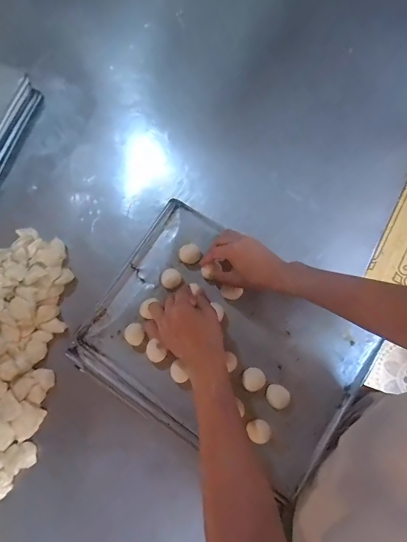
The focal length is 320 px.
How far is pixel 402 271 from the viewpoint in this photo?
1444 mm

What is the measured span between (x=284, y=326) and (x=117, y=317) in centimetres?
30.3

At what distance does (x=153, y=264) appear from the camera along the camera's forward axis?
0.602 metres

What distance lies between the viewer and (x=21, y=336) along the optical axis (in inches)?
24.26

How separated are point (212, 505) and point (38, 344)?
16.95 inches

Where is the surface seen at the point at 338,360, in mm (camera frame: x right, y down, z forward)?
(234, 156, 553)

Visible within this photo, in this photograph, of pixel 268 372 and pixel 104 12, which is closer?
pixel 268 372

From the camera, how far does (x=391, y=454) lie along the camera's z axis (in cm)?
34.6

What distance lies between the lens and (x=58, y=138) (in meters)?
0.731

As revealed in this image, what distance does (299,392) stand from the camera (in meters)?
0.541

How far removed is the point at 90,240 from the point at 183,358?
0.347 meters

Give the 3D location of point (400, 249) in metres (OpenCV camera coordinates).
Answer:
(0.897, -0.096, 1.450)

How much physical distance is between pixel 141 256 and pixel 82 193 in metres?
0.217

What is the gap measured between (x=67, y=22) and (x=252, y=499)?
41.57 inches

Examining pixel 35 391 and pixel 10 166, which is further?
pixel 10 166

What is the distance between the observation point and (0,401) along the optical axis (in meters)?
0.579

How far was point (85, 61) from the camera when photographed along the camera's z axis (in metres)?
0.756

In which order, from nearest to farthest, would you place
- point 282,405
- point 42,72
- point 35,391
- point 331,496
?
1. point 331,496
2. point 282,405
3. point 35,391
4. point 42,72

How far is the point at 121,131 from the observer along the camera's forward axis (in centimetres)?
76.2

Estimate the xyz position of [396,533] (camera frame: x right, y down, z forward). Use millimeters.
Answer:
(164, 223, 271)

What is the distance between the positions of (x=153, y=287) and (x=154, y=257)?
6.0 centimetres

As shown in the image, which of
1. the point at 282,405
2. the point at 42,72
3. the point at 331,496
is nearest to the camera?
the point at 331,496

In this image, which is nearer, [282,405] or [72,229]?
[282,405]
